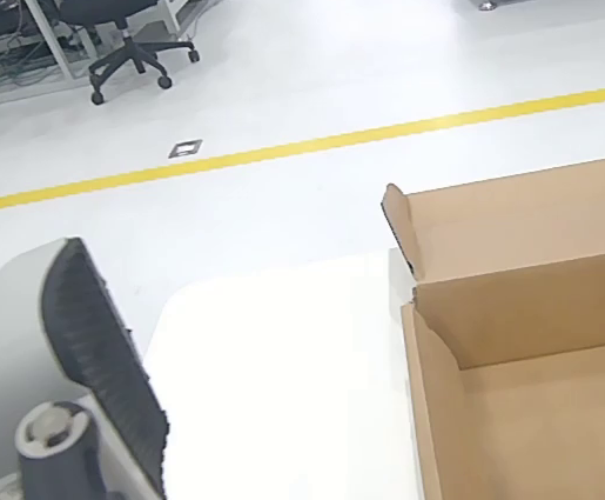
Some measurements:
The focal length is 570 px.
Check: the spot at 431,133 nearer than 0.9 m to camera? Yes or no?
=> no
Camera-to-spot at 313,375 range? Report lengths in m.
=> roughly 0.41 m
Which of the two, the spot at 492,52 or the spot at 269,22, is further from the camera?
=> the spot at 269,22
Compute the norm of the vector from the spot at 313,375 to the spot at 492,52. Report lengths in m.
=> roughly 2.33 m
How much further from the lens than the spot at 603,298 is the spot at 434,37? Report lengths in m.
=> roughly 2.31 m
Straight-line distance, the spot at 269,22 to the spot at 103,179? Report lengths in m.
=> roughly 1.55 m
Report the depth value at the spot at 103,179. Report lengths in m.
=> roughly 2.38 m
